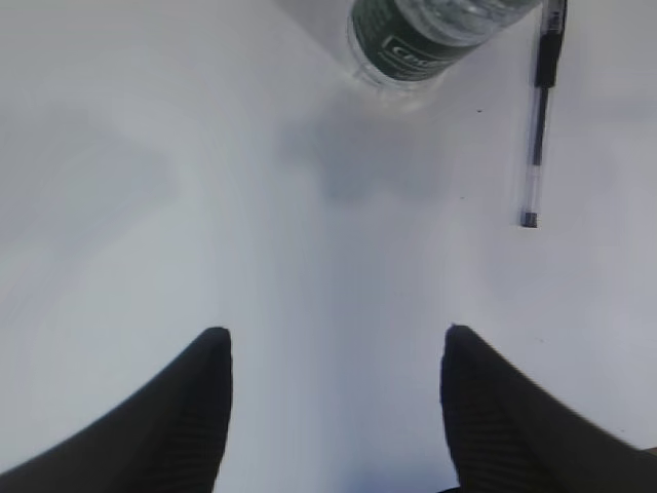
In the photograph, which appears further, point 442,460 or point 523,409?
point 442,460

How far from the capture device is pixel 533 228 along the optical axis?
308mm

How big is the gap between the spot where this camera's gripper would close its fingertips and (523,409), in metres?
0.048

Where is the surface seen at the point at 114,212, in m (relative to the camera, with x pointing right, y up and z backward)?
(-0.111, 0.009, -0.263)

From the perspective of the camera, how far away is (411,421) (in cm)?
29.8

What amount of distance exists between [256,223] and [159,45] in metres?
0.104

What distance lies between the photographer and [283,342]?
0.925 ft

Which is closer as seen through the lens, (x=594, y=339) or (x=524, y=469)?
(x=524, y=469)

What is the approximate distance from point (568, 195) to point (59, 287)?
293 millimetres

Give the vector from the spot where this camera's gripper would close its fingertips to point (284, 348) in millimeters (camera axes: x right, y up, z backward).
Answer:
(-27, -35, -162)

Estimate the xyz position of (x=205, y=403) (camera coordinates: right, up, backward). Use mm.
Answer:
(-23, -33, -97)

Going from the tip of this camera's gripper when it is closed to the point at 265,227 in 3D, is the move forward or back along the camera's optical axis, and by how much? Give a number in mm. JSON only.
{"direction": "forward", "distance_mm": 157}

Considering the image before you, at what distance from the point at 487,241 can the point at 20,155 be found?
0.257 m

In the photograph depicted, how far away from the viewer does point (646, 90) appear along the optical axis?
12.57 inches

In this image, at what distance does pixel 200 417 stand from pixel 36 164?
213 mm

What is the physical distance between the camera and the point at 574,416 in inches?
3.22

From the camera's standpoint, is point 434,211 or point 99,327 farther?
point 434,211

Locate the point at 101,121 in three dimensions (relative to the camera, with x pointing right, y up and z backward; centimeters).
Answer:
(-11.6, 5.5, -26.0)

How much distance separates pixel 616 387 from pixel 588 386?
20 millimetres

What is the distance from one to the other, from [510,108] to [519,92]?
0.036 feet

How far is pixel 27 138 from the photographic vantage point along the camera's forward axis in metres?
0.254

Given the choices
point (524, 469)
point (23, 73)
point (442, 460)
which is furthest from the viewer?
point (442, 460)

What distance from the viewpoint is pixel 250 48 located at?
27.3cm

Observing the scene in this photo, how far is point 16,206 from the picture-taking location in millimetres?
254

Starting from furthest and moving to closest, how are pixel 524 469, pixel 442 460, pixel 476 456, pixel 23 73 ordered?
pixel 442 460 > pixel 23 73 > pixel 476 456 > pixel 524 469

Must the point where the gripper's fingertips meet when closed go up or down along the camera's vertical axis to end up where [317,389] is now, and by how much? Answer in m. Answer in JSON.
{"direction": "down", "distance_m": 0.059}

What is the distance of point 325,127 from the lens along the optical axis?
0.282 meters
